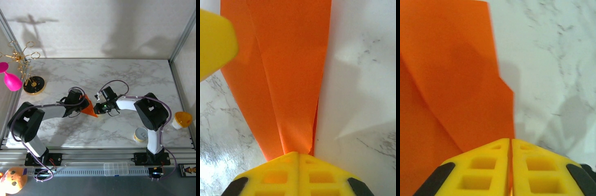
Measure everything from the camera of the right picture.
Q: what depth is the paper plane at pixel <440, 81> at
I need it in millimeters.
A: 95 millimeters
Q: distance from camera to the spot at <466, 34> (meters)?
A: 0.105 meters
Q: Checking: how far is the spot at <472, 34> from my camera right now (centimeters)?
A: 10.7 centimeters
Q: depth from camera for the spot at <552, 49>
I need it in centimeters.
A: 15.7 centimeters
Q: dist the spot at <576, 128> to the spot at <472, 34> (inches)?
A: 6.6 inches
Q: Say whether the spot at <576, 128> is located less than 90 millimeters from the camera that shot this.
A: Nope
